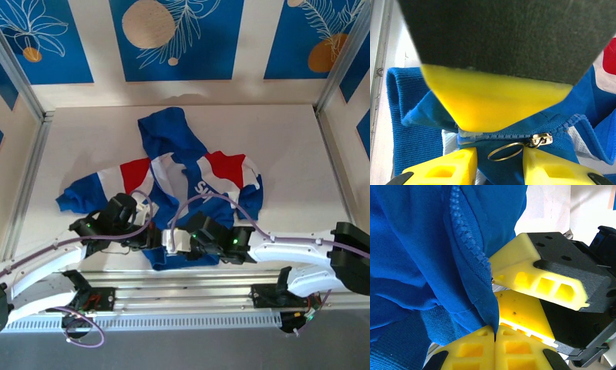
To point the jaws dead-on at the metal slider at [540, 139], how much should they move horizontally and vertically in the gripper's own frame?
0.9 inches right; 0.5 inches up.
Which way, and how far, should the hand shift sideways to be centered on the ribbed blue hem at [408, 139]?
3.3 inches left.
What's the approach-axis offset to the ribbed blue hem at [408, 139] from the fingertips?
1.7 inches.
